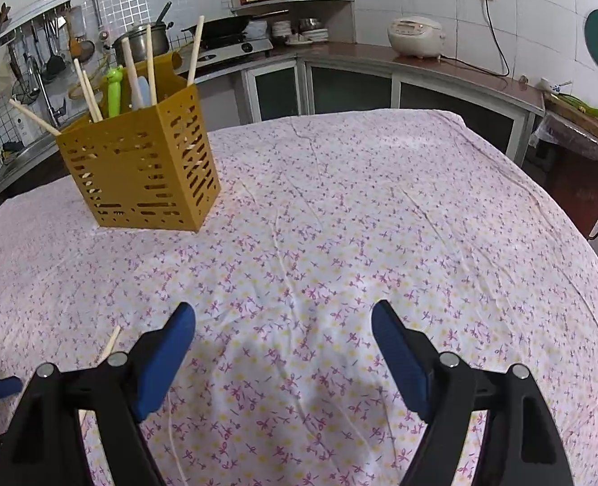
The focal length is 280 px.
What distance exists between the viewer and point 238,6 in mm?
1202

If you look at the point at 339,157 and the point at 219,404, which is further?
the point at 339,157

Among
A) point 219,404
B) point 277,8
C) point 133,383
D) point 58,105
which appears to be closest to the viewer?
point 133,383

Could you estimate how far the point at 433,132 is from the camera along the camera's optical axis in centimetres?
37.6

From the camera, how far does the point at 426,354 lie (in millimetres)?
77

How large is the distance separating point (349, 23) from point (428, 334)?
1.821 m

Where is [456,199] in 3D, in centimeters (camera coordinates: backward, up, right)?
(-26.4, 4.5, 17.3)

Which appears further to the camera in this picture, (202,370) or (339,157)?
(339,157)

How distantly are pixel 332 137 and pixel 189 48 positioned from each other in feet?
4.375

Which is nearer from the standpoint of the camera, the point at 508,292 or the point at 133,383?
the point at 133,383

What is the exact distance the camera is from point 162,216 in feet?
0.822

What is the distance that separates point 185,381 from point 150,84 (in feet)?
0.849

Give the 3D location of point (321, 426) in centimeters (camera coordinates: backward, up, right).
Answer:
(-13.5, -10.6, 1.5)

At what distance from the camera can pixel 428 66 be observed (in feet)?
2.631

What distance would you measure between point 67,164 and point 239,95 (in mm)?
1039

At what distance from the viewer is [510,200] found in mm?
257

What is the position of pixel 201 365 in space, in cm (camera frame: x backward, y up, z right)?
(-16.5, -8.3, -6.4)

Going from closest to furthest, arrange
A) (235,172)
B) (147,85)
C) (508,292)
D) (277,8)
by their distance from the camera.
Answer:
1. (508,292)
2. (147,85)
3. (235,172)
4. (277,8)

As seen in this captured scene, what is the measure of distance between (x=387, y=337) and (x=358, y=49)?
146.3 cm

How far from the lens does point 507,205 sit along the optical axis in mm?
251

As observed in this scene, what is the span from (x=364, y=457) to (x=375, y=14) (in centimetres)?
180.7

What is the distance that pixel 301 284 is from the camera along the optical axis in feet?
0.682

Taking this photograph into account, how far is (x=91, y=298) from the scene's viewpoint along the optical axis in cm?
20.0
